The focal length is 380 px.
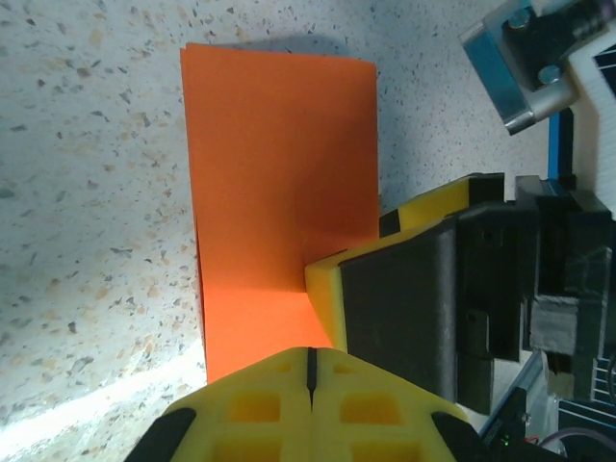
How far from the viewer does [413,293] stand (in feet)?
0.366

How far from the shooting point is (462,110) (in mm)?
294

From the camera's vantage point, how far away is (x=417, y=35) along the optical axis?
0.240 meters

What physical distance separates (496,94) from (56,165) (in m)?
0.139

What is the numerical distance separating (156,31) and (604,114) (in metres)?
0.142

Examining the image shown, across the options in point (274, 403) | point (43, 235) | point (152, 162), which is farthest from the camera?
point (152, 162)

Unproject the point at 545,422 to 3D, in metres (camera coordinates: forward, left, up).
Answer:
(0.549, -0.352, -0.284)

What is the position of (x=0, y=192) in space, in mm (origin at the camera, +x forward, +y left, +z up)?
(98, 81, 10)

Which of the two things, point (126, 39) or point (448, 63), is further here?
point (448, 63)

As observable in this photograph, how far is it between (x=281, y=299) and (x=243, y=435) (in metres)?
0.103

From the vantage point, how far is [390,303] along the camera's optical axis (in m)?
0.116

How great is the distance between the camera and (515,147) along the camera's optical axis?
394mm

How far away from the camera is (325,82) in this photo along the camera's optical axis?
158 mm

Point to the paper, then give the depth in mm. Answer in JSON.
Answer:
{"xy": [279, 173], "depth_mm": 153}

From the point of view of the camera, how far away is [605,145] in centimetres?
11.1

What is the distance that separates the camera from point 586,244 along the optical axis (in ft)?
0.320

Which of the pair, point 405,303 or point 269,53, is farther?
point 269,53
